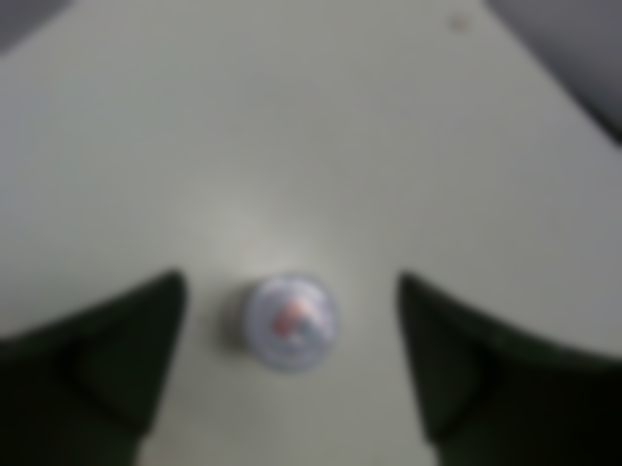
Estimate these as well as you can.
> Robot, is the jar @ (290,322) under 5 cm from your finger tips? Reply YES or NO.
NO
